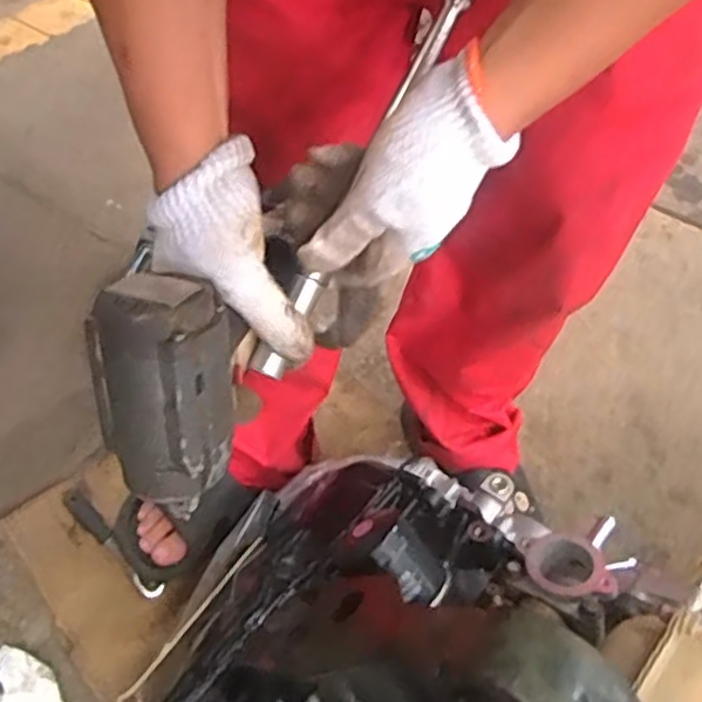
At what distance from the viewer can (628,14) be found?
0.34 meters

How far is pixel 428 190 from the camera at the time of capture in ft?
1.29

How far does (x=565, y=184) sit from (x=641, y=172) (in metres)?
0.06

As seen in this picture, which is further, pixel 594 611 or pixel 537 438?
pixel 537 438

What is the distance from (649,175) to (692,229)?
83.6 cm

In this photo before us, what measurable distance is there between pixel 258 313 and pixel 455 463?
506 millimetres

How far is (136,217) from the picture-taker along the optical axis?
3.563 feet

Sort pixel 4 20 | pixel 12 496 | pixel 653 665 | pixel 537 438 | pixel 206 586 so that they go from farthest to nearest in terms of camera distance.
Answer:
pixel 4 20
pixel 537 438
pixel 12 496
pixel 206 586
pixel 653 665

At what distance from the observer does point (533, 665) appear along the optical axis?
1.051 ft

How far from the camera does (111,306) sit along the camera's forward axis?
1.146 ft

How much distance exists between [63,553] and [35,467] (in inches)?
4.49

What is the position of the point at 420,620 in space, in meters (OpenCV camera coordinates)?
(0.035, 0.141, 0.404)

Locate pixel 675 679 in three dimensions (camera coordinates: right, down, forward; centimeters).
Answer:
(18.4, 18.6, 44.8)

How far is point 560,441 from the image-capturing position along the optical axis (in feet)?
3.32

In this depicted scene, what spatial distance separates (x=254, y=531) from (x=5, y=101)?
990 mm

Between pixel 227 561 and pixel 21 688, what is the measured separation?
228mm

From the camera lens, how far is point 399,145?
1.265 feet

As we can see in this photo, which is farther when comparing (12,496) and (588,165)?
(12,496)

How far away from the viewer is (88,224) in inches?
42.79

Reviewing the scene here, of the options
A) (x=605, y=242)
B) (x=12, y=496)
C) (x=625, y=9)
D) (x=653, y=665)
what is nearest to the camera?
(x=625, y=9)

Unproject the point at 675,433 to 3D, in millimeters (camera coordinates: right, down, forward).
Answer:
(439, 109, 1047)

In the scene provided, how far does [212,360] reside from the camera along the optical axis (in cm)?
36.3

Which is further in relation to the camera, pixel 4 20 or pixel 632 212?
pixel 4 20
